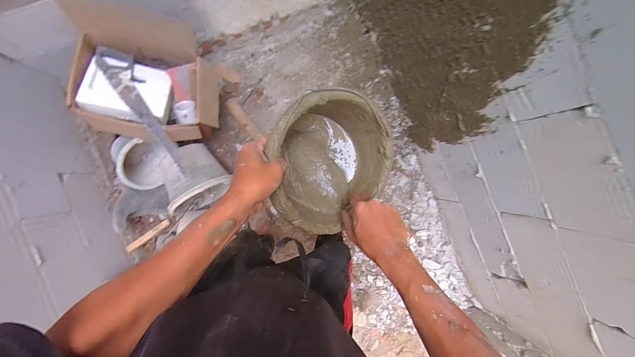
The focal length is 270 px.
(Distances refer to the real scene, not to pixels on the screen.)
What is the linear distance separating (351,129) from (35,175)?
1.051 m

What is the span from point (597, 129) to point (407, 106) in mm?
747

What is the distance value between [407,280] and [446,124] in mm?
811

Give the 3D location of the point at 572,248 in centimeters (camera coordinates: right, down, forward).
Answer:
(68.4, 18.7, 71.6)

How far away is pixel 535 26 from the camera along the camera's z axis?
0.592m

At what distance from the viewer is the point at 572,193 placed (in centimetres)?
66.3

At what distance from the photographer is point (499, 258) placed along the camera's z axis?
40.72 inches

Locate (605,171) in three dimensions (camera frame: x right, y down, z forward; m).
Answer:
(0.618, -0.015, 0.572)

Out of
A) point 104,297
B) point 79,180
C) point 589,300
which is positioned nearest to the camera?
point 104,297

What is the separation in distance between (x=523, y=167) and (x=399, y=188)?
0.605 metres

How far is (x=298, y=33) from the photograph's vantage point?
1339mm

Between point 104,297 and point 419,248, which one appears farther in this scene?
point 419,248

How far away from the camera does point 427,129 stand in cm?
115.0

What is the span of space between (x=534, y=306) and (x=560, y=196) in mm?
494

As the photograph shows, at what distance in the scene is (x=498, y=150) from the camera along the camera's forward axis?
0.824 metres

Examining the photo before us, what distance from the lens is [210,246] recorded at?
326 millimetres

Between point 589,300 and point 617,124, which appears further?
point 589,300

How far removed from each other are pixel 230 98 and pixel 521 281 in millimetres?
1419

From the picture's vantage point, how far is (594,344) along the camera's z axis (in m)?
0.758

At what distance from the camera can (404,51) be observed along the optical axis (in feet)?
3.542

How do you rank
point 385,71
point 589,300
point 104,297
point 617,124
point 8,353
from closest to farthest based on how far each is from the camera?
point 8,353, point 104,297, point 617,124, point 589,300, point 385,71

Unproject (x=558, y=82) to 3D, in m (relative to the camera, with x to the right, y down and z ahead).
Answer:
(0.538, -0.214, 0.594)

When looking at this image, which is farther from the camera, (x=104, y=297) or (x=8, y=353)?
(x=104, y=297)
